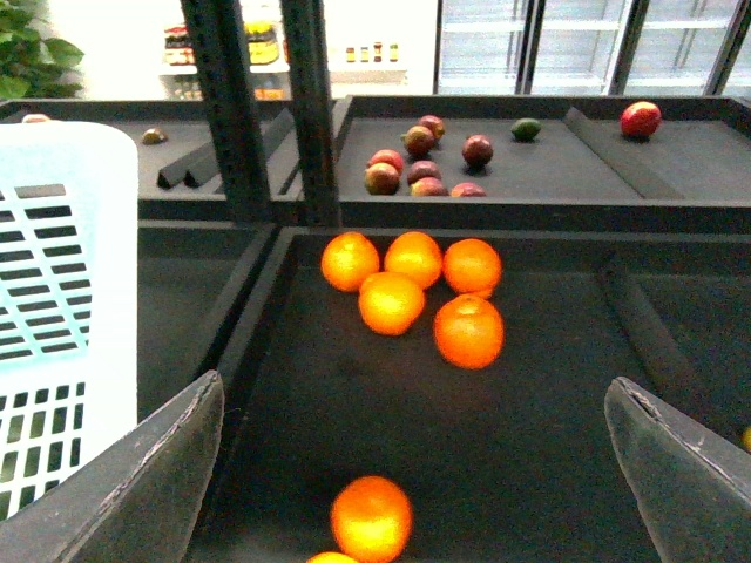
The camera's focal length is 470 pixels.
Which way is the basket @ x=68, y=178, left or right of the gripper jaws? left
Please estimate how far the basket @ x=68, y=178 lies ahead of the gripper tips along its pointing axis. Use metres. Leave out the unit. 0.206
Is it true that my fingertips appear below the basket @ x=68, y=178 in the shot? yes
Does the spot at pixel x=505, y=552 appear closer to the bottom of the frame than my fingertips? yes
